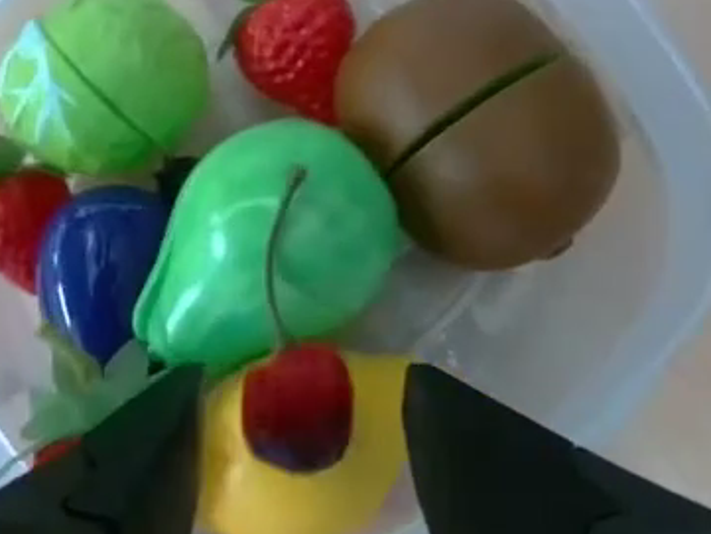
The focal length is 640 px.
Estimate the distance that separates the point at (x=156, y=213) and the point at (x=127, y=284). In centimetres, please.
1.7 centimeters
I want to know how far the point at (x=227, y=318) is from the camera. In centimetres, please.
11.6 centimeters
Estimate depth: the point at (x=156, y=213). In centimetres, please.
13.3 centimeters
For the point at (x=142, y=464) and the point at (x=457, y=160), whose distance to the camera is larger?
the point at (x=457, y=160)
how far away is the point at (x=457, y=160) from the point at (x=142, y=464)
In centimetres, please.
8.9 centimeters
